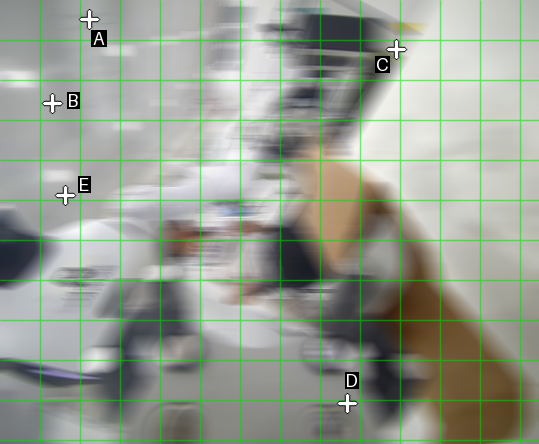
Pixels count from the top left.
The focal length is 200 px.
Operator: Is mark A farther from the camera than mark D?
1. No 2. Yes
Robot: 2
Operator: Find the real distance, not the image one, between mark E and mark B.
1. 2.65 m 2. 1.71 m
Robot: 2
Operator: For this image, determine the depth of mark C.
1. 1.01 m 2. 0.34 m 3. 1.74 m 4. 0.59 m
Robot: 1
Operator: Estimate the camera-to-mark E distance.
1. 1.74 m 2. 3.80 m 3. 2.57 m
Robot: 2
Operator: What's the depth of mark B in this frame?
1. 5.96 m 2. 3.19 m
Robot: 2
